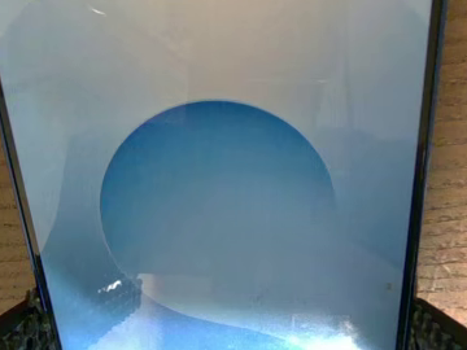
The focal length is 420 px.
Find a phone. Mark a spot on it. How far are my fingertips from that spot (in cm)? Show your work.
Where the fingertips would meet: at (225, 323), depth ≈ 9.5 cm
Phone: at (210, 68), depth ≈ 6.9 cm
Ahead = object depth − fingertip depth = 6.9 − 9.5 = -2.6 cm
Right of the fingertips ≈ -0.2 cm
Down from the fingertips ≈ -5.1 cm
Straight-line distance = √(ahead² + right² + down²) = √((-2.6)² + (-0.2)² + (-5.1)²) = 5.7 cm
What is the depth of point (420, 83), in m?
0.069
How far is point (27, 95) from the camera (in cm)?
7.2
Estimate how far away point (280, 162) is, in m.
0.074
